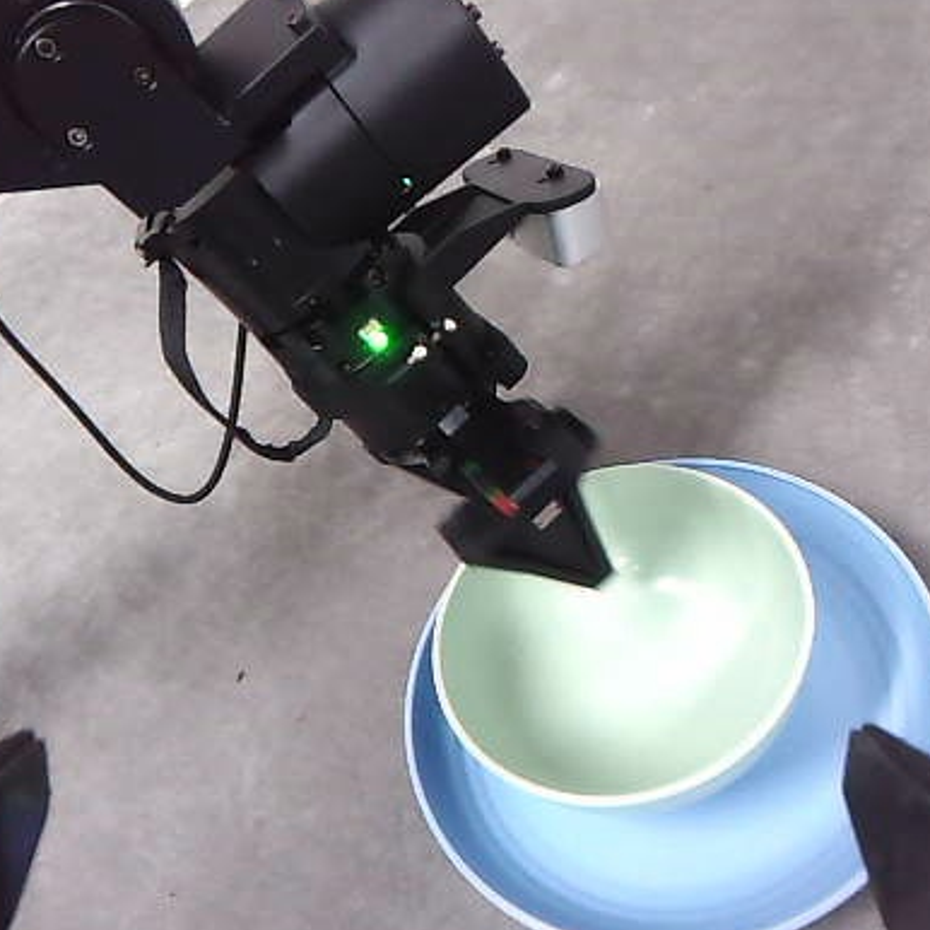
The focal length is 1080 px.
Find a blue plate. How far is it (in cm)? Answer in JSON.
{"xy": [724, 873], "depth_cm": 37.2}
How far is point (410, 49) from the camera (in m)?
0.287
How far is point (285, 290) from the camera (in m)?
0.311
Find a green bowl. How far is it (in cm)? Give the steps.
Position in the image: (627, 692)
Edges: (480, 758), (786, 532)
Size in the image = sqrt((786 - 480)^2 + (758 - 532)^2) = 380 px
Actual size: about 13.3 cm
Depth = focal length * actual size / size in the image = 1080 * 13.3 / 380 = 37.8 cm
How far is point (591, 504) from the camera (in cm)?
41.8
